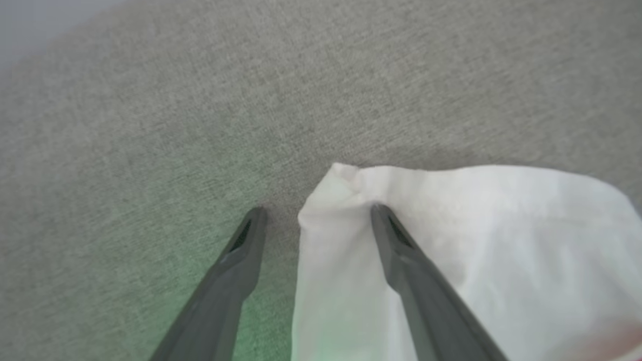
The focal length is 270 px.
In camera coordinates, point (423, 136) has a depth of 11 cm.
Seen from the camera, point (460, 98) lies at a depth of 11 cm.
Going straight from point (193, 128) to point (147, 340) covers 9 cm.
Point (193, 128) appears at a camera distance of 11 cm.
